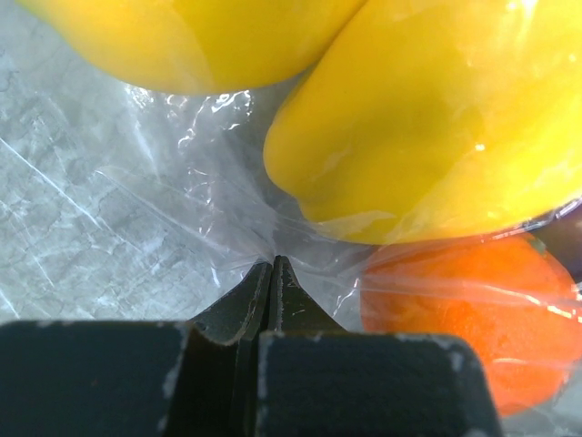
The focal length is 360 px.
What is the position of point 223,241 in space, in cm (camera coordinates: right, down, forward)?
(-3.0, 0.9, 16.2)

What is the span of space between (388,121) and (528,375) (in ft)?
0.324

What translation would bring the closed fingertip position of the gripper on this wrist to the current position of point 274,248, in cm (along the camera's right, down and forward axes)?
(-0.1, -0.5, 1.5)

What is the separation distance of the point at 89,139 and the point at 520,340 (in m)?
0.171

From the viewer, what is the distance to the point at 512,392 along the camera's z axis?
0.394 ft

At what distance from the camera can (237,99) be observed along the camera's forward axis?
0.444ft

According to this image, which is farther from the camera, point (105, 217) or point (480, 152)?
point (105, 217)

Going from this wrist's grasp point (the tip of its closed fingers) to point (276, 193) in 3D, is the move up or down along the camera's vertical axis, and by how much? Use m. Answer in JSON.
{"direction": "up", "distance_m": 0.029}

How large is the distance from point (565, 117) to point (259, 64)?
0.266 feet

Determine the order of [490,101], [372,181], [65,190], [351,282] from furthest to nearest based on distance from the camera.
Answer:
[351,282]
[65,190]
[372,181]
[490,101]

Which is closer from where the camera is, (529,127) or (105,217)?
(529,127)

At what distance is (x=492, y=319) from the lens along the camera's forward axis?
117 millimetres

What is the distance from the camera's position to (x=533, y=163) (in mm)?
92

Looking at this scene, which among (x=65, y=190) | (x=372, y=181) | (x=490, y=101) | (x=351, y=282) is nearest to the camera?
(x=490, y=101)

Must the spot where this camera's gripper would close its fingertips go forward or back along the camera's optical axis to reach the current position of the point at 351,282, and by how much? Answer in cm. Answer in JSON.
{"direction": "forward", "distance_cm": 2.6}

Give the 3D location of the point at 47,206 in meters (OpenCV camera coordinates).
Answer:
(-0.102, -0.006, 0.149)

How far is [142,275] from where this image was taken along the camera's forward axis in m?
0.167

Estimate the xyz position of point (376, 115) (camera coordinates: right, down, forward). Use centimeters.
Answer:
(2.4, -2.9, 9.6)

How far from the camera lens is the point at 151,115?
136 mm

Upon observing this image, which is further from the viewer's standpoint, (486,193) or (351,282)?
(351,282)

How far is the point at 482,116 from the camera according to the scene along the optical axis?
0.285 ft

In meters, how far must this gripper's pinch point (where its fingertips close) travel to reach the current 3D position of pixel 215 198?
0.038

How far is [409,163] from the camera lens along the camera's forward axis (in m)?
0.098

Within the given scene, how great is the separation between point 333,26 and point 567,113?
6.3cm

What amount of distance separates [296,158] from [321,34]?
0.121ft

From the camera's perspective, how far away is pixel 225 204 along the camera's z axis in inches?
6.04
